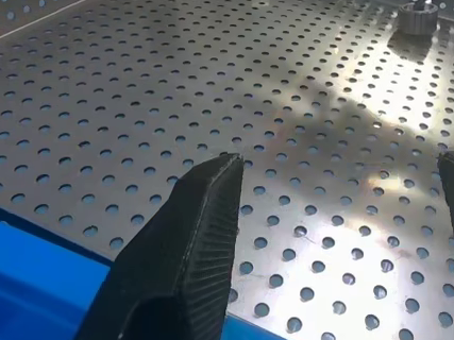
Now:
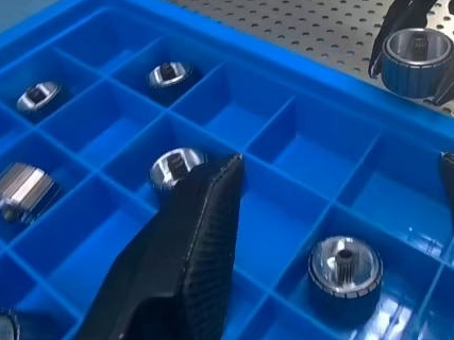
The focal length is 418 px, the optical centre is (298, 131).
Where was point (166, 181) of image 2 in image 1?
out of view
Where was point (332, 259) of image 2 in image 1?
out of view
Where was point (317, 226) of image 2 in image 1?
out of view
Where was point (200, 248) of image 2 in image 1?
on the gripper
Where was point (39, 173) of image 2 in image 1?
out of view
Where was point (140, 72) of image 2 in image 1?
out of view
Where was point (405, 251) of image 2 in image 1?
out of view
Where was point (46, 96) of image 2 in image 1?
out of view
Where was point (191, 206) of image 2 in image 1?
on the gripper
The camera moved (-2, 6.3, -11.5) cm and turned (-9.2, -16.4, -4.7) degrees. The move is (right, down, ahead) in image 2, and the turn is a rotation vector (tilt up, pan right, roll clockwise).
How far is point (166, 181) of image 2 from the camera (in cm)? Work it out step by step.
In image 1: out of view, so can't triangulate
Depth by eye ≈ 22.6 cm
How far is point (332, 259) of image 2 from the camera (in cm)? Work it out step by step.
In image 1: out of view, so can't triangulate
Depth by eye ≈ 19.0 cm
